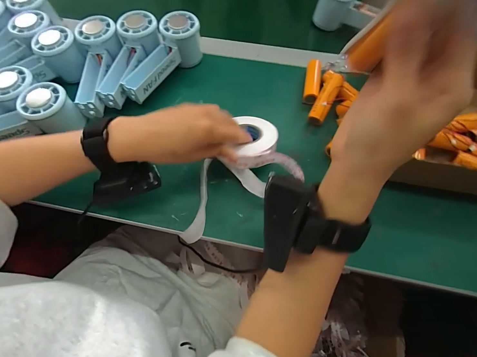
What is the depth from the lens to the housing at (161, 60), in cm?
36.7
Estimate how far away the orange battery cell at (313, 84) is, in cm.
37.2
